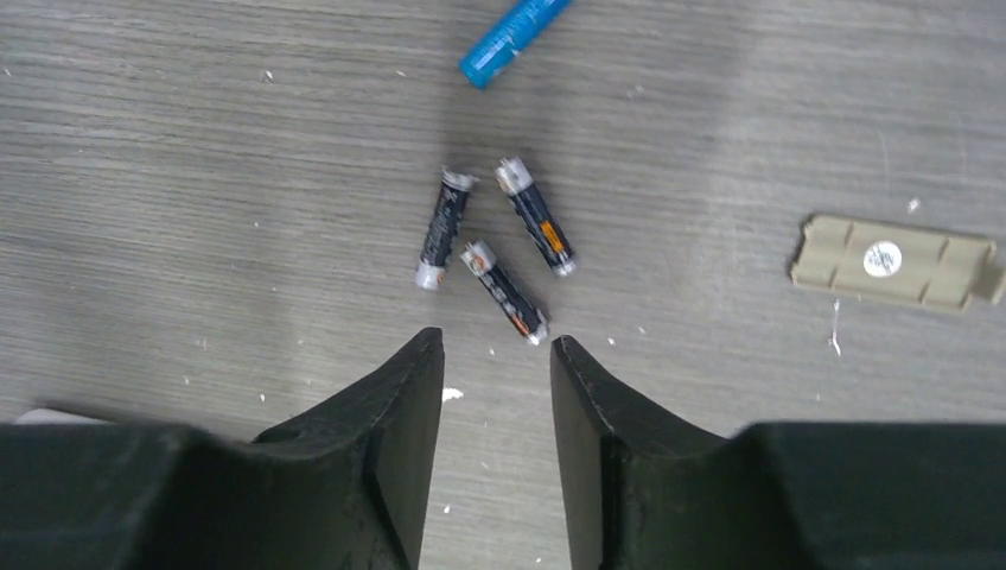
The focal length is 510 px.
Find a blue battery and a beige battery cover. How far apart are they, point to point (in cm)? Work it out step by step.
Blue battery: at (476, 71), depth ≈ 14.9 cm
Beige battery cover: at (885, 261), depth ≈ 16.5 cm
Difference in the image plane ≈ 14.3 cm
Depth difference = 16.5 − 14.9 = 1.6 cm
Distance = √(difference in the image plane² + depth difference²) = √(14.3² + 1.6²) = 14.4 cm
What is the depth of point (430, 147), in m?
0.17
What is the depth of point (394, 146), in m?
0.17
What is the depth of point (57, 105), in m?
0.18
